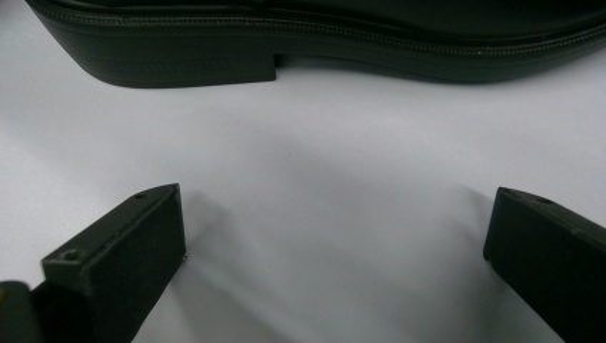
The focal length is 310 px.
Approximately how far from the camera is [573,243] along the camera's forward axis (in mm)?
64

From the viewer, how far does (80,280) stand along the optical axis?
5.0 centimetres

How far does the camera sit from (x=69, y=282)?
0.050 m

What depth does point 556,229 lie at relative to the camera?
0.067 metres

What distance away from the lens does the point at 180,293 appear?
98 millimetres
